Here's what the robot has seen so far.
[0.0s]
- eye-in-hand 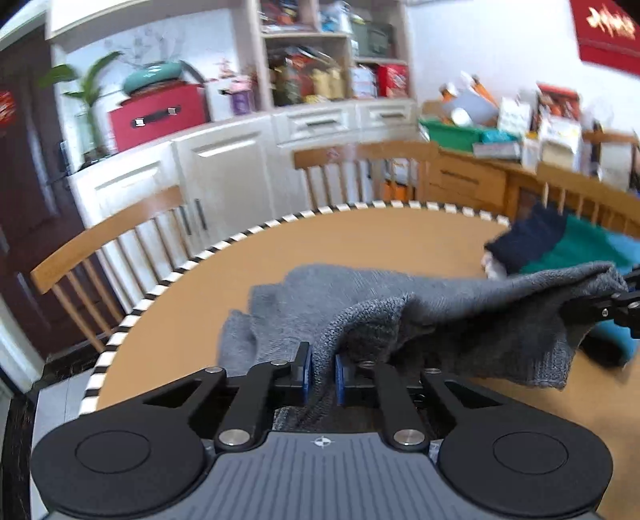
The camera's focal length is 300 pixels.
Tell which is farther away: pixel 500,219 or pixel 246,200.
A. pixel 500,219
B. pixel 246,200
B
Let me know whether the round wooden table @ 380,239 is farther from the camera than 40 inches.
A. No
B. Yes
A
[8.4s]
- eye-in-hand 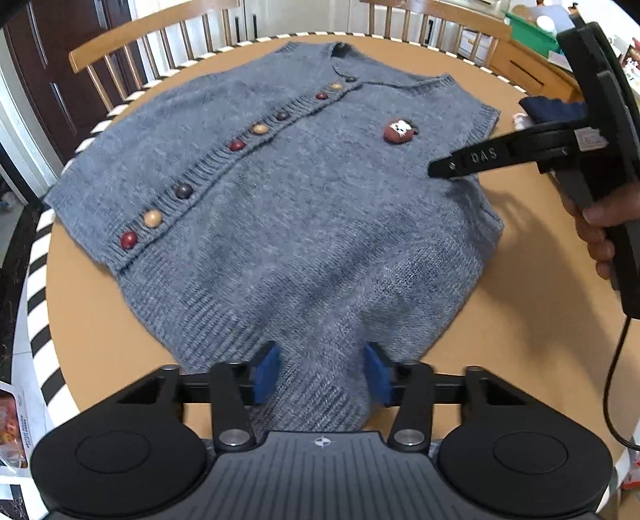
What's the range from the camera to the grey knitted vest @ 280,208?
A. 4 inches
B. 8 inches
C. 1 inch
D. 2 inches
B
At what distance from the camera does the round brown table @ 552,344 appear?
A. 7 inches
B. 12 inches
A
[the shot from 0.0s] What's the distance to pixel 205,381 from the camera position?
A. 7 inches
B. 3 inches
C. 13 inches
B
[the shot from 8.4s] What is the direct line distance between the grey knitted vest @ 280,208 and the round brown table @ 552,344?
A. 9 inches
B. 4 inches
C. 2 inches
A
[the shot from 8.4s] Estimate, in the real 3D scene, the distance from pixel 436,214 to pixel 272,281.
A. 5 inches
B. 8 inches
A
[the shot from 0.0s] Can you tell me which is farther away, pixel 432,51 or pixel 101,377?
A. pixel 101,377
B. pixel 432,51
B
